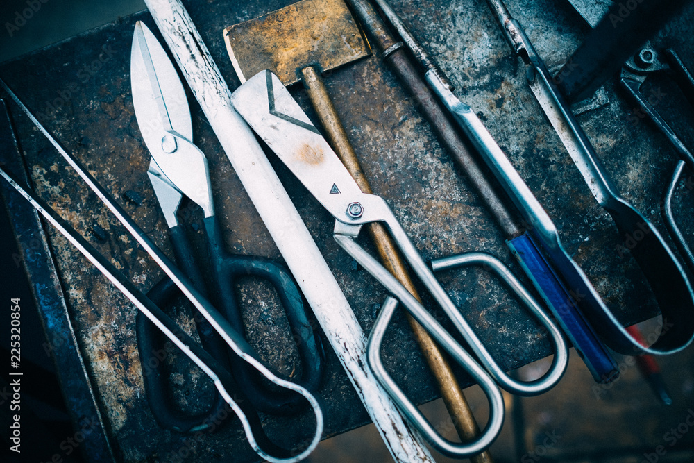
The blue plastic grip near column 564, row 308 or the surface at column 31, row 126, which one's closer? The blue plastic grip near column 564, row 308.
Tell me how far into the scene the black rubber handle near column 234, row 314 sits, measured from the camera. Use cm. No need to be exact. 28 cm.
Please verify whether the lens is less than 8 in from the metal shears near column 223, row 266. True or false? False.
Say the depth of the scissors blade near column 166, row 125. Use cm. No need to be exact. 30 cm.
